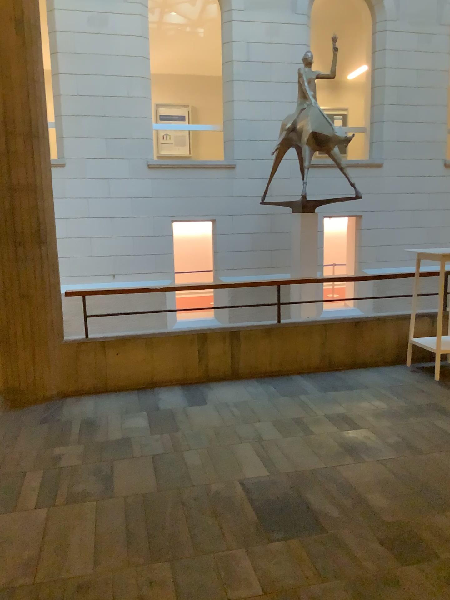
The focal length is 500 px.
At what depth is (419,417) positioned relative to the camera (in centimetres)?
376

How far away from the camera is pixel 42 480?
117 inches

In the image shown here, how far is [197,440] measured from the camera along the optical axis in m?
3.46

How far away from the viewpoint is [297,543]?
7.68 ft

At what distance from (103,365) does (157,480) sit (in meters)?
1.77

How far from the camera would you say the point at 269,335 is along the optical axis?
4.88 meters

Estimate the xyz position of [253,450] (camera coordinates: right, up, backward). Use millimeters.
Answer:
(193, -1039, -3303)

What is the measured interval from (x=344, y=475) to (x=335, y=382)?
69.0 inches

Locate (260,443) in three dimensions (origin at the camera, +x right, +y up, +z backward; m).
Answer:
(0.25, -1.02, -3.40)

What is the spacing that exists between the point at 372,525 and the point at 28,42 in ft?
13.6

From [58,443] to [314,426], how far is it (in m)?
1.82

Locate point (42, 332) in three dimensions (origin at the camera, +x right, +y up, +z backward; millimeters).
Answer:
(-1554, -337, -4254)

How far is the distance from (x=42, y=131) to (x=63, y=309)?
151 cm

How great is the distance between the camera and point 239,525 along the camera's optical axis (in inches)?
98.1

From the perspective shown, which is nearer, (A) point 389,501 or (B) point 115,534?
(B) point 115,534

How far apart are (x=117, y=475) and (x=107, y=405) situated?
1.22m

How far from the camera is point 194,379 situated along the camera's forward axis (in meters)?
4.72

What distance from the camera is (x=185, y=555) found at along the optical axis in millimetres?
2275

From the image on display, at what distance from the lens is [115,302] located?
460 centimetres
